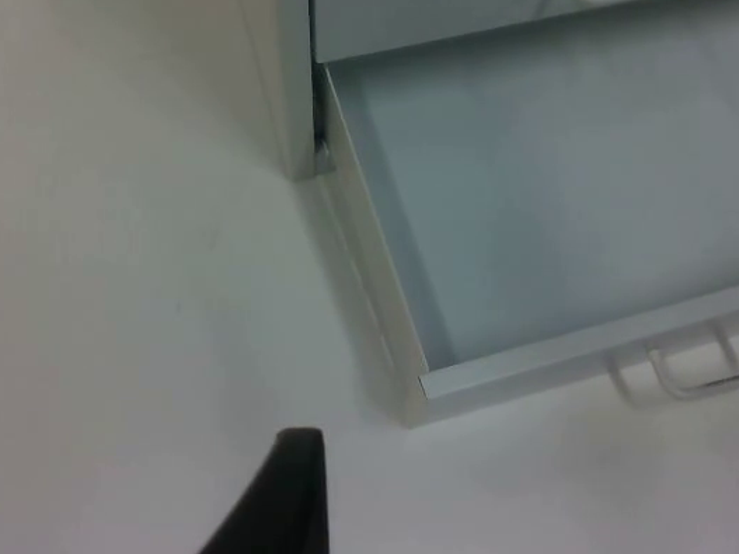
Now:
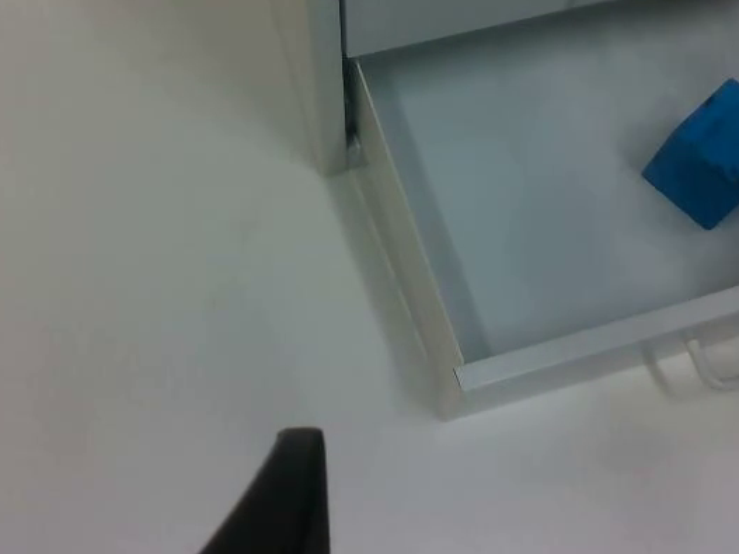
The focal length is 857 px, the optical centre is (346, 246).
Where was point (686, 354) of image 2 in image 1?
[648, 363]
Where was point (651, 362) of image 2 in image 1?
[614, 371]
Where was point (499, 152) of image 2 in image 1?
[467, 160]
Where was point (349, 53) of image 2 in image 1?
[319, 59]
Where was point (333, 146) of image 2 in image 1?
[301, 151]
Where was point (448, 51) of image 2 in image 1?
[417, 59]
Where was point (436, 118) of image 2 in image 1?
[405, 125]
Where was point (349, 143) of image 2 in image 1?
[318, 149]
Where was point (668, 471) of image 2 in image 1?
[629, 480]
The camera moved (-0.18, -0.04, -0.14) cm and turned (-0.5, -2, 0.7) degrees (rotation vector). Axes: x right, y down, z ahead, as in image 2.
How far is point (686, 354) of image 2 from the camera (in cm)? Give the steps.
Same point in image 1: (648, 363)
Lens distortion: small
With the camera's turn undone = (648, 363) rotated by (0.5, 2, -0.7) degrees = (683, 353)
Parallax in x = 683 - 686 = -3 px, too small to triangulate
Depth ≈ 45.6 cm
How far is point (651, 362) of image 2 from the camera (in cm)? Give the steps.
Same point in image 1: (614, 371)
Lens distortion: small
With the camera's turn undone = (614, 371) rotated by (0.5, 2, -0.7) degrees = (648, 361)
Parallax in x = 648 - 651 = -3 px, too small to triangulate
Depth ≈ 45.2 cm
